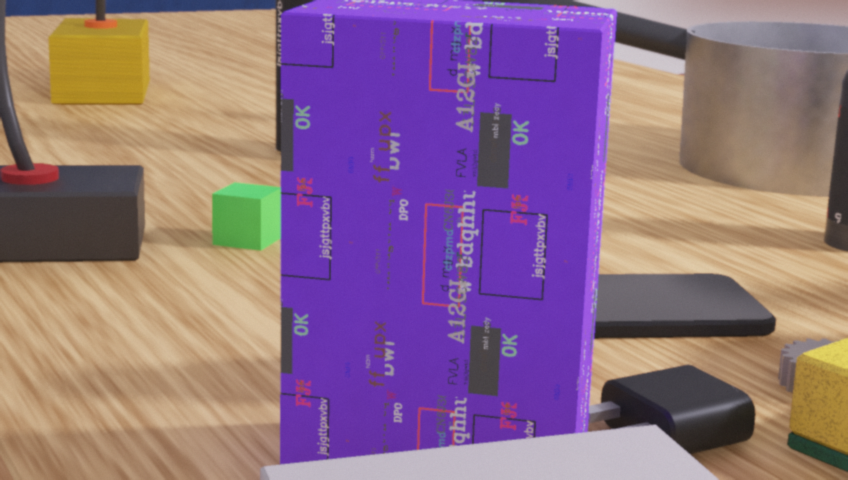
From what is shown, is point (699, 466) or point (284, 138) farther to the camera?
point (284, 138)

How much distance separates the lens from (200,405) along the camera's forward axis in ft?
1.74

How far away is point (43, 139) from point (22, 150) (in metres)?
0.29

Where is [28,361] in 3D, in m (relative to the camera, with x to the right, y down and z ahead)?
(-0.166, 0.051, 0.569)

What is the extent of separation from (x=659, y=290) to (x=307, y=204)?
0.914ft

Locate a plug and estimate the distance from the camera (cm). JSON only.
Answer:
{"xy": [678, 407], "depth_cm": 49.2}

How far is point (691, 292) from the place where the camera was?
661mm

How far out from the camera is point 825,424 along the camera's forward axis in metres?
0.49

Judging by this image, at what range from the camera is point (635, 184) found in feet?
2.99

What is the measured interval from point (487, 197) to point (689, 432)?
132 mm

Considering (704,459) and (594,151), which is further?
(704,459)

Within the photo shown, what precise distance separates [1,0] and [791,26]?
586mm

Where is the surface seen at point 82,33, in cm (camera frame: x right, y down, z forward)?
(-28.1, -17.0, 111.8)

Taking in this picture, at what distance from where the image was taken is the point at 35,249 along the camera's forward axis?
0.70 m

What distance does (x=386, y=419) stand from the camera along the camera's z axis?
1.464 feet

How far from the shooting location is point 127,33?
3.697 feet

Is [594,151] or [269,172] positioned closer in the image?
[594,151]

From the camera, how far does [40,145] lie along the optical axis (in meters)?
0.97
